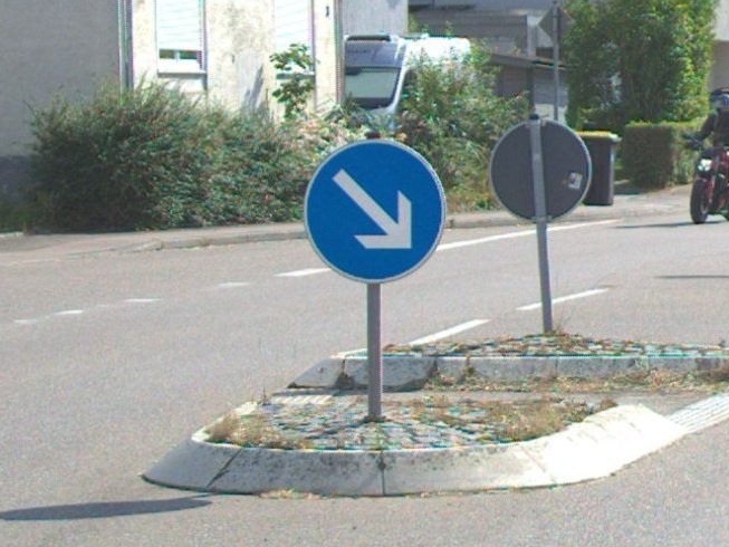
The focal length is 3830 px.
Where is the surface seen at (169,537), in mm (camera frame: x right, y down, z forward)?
(-714, 963, 14089)

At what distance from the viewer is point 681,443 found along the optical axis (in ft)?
56.7

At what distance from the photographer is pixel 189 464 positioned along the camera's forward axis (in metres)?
16.9

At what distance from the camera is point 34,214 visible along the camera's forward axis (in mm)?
44323

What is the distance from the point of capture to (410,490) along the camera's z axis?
1539 centimetres

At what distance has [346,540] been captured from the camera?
1406 cm

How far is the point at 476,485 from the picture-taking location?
1540 cm

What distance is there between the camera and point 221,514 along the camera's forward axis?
14947 millimetres

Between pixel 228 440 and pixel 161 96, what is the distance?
2715 centimetres

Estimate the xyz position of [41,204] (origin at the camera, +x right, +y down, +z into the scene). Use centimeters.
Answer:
(-393, -83, 4692)

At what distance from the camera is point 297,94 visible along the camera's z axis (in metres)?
52.0

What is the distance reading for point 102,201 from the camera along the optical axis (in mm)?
44553

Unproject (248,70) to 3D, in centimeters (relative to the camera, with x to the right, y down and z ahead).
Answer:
(-152, -262, 4994)
